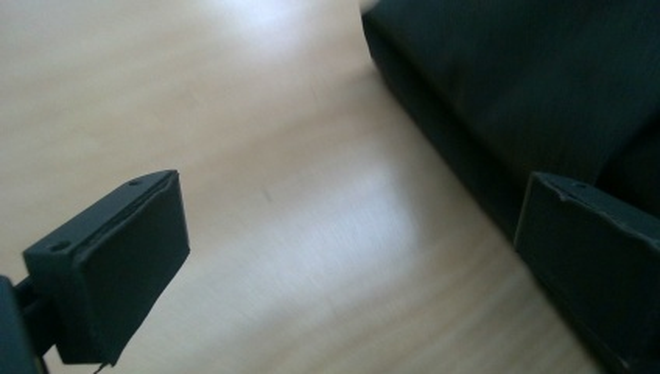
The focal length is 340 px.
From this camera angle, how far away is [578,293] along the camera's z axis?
73 millimetres

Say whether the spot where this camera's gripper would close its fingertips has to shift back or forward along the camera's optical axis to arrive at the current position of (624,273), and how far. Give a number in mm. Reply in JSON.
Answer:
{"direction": "back", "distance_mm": 48}

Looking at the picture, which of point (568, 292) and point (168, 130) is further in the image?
point (168, 130)

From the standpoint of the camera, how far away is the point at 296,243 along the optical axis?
7.37 inches

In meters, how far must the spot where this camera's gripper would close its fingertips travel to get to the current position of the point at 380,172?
0.097

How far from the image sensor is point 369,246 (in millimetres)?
186

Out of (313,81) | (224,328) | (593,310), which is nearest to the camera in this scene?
(593,310)

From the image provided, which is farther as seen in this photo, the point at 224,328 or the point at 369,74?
the point at 369,74

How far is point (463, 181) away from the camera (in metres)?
0.200

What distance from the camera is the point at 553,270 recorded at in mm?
80

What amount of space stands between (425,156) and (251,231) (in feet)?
0.375

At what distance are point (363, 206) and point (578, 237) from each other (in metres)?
0.128

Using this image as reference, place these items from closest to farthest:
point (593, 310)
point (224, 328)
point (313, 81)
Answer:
point (593, 310), point (224, 328), point (313, 81)

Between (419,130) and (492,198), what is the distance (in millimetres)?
63

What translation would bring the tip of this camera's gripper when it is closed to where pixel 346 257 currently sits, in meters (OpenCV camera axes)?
(-0.001, 0.036, 0.073)

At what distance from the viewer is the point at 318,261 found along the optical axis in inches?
7.20

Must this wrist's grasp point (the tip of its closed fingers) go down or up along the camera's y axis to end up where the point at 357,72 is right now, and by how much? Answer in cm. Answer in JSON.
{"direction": "up", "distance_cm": 8.3}

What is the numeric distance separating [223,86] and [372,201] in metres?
0.132

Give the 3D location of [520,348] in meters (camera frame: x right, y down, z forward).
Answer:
(0.094, 0.079, 0.165)

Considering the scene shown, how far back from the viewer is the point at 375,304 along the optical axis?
17.4cm

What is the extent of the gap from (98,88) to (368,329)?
23.9 cm

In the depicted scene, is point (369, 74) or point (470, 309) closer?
point (470, 309)

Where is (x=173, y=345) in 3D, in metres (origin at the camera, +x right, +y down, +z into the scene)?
(-0.077, 0.078, 0.165)

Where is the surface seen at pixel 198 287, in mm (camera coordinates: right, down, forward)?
(-69, 53, 177)

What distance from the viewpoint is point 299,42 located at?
0.252 m

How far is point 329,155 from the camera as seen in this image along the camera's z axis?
0.692 feet

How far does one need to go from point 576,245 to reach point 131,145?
0.765ft
